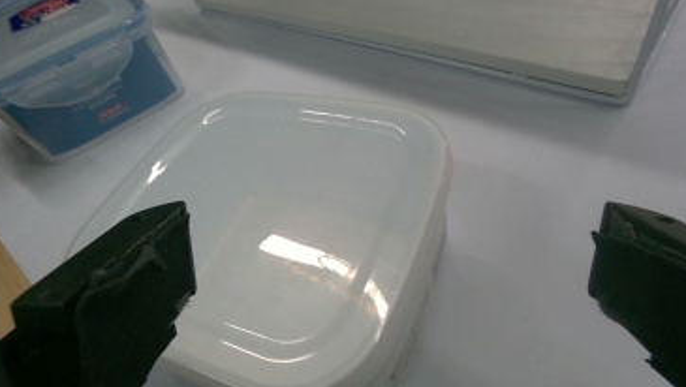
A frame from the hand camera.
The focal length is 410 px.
Looking at this photo, what's the depth of the point at (183, 83) (millimeters)? Leave out the unit.

329

Kindly provide the distance between the point at (81, 81) and the point at (183, 83). (Unit: millimeters) Leave out the unit.

74

Could you check if the point at (94, 278) is closer to the camera than 37 millimetres?

No

